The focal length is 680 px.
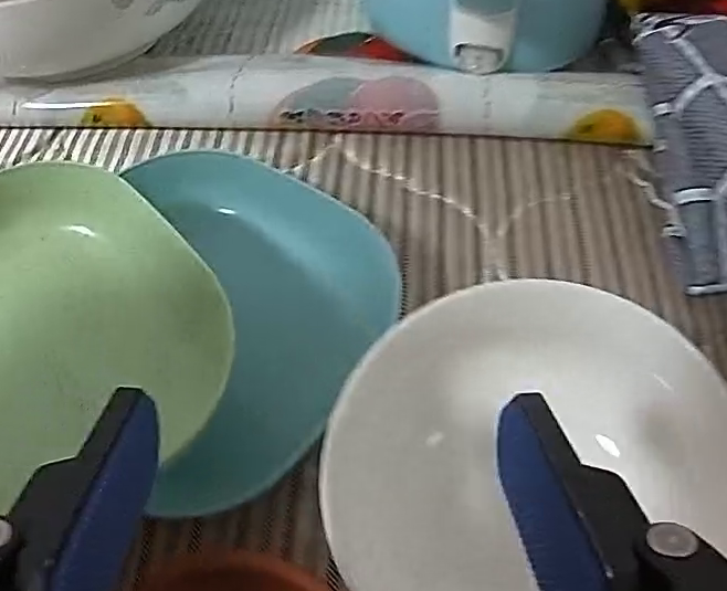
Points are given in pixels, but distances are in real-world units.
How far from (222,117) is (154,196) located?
2.51 inches

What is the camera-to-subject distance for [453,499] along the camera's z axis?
0.687 feet

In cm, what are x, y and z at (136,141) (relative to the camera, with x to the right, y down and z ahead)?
(-11.6, -7.7, 32.6)

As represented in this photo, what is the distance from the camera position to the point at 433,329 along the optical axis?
0.198 m

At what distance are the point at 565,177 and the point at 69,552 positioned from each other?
289 mm

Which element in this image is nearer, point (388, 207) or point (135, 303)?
point (135, 303)

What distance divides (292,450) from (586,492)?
13.3 cm

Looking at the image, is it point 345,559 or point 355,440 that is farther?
point 355,440

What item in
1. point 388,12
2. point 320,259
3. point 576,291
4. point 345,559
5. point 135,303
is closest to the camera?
point 345,559

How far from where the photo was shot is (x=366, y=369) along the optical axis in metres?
0.186

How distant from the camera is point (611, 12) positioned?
0.366m

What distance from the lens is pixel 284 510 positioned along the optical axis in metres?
0.221

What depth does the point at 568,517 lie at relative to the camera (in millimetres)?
86

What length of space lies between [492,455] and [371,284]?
2.98 inches

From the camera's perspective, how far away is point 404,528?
187 millimetres

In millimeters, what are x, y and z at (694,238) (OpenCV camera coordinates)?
(143, -22, 268)

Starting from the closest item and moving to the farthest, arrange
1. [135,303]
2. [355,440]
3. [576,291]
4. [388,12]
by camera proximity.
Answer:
[355,440]
[576,291]
[135,303]
[388,12]

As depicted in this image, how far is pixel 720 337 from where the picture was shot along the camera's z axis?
261mm

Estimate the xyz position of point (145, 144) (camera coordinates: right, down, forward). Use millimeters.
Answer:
(-110, -76, 325)

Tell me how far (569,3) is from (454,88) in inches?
3.24

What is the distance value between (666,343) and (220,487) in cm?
14.3

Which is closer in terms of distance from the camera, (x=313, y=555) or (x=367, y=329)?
(x=313, y=555)

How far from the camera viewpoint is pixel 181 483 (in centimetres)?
20.6
